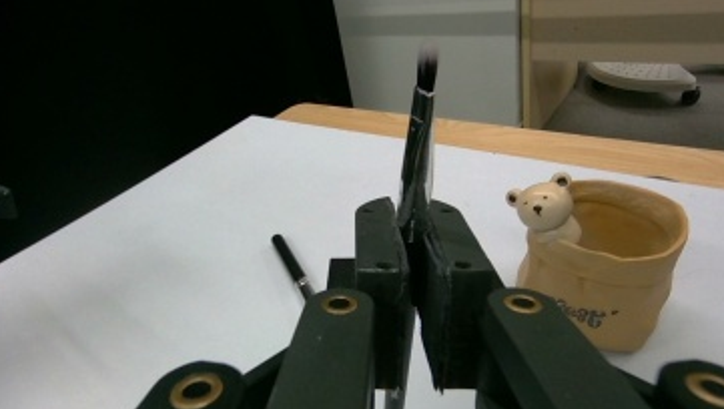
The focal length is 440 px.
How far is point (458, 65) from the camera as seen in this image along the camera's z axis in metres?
1.558

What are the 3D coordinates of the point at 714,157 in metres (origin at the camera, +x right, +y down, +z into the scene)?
(0.333, -0.044, 0.405)

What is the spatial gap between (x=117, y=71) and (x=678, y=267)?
130.9 cm

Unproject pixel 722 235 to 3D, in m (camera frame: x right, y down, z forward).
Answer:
(0.255, 0.022, 0.303)

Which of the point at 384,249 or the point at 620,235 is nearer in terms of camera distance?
the point at 384,249

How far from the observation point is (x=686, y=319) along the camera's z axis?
0.258 m

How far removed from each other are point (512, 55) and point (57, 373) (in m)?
1.459

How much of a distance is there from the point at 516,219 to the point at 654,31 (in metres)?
1.179

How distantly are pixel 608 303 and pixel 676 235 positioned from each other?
49 millimetres

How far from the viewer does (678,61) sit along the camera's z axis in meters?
1.201

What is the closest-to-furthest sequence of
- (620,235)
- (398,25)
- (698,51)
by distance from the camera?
1. (620,235)
2. (698,51)
3. (398,25)

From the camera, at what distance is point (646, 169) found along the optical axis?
41.2 cm

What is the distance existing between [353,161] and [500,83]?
3.850 feet

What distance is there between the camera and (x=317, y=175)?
495mm

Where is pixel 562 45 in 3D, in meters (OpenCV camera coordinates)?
(0.622, -0.495, 1.345)

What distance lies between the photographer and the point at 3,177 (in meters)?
1.006

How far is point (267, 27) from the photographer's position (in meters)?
1.573

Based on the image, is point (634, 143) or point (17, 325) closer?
point (17, 325)

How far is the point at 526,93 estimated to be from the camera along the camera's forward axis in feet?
4.856

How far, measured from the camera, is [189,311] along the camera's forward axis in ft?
1.163

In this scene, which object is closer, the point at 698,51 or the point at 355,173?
the point at 355,173

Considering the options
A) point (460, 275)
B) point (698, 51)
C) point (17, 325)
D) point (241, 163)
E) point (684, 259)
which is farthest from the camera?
point (698, 51)

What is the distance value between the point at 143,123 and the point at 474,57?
108.3cm
